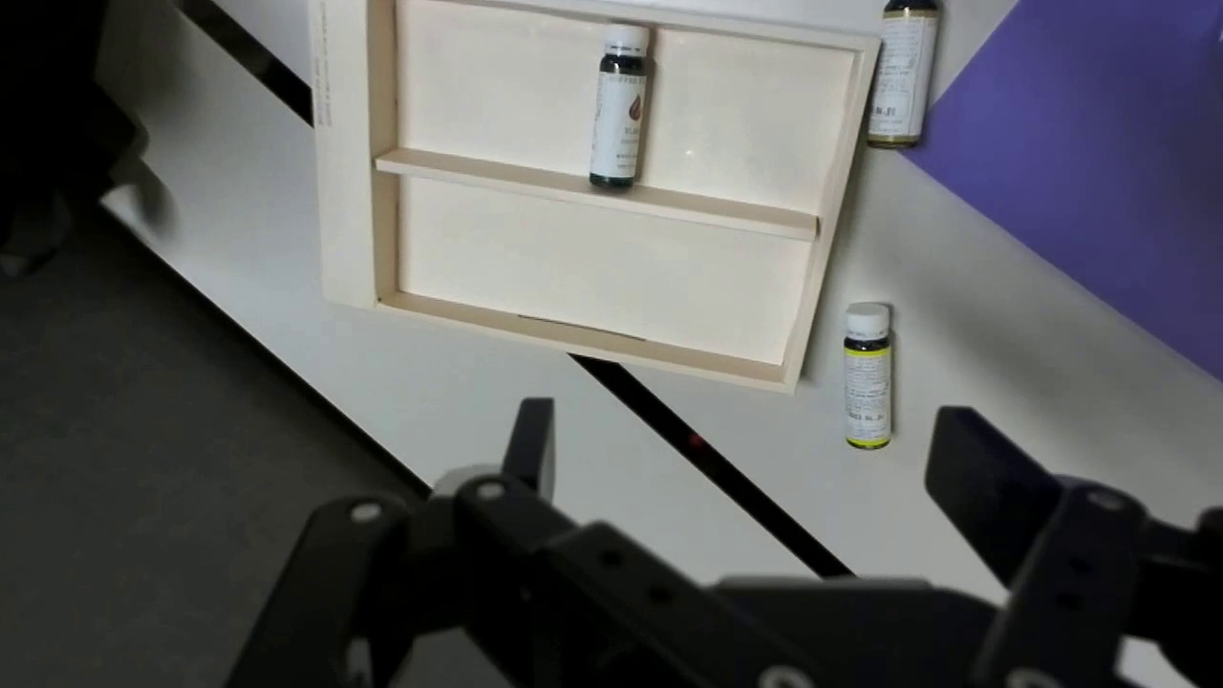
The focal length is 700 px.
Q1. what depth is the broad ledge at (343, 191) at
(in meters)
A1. 0.401 m

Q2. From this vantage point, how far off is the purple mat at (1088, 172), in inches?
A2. 13.1 in

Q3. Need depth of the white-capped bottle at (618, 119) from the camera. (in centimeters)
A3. 35.2 cm

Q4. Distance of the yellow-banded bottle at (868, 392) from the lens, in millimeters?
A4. 374 mm

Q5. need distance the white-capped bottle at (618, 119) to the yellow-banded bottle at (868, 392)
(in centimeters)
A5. 19.3 cm

